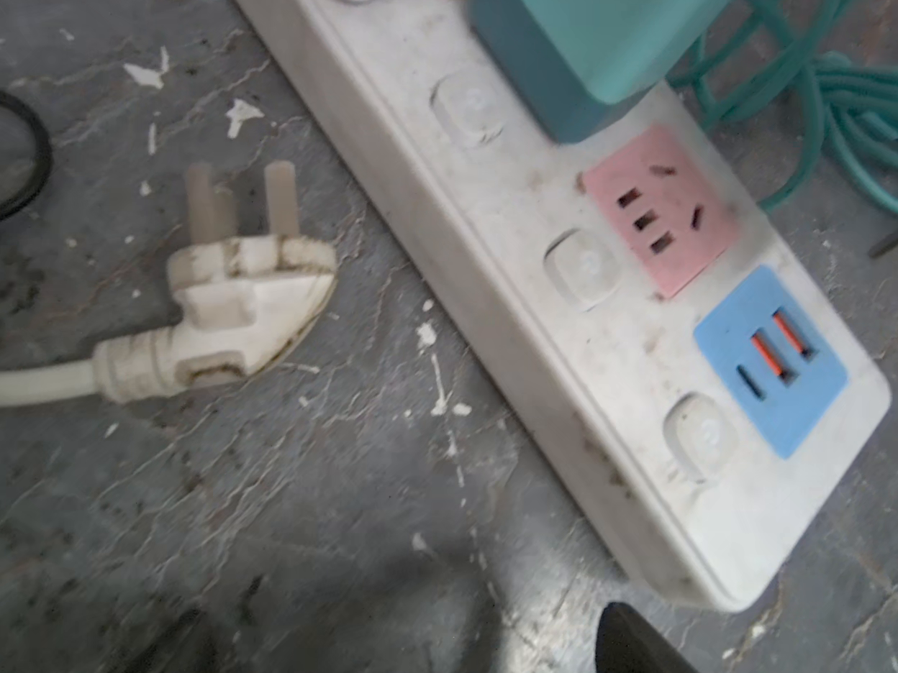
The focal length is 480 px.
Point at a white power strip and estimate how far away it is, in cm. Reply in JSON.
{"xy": [694, 501], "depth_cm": 10.1}
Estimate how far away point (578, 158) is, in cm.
11.4
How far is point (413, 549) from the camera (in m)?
0.11
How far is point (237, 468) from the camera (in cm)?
10.8
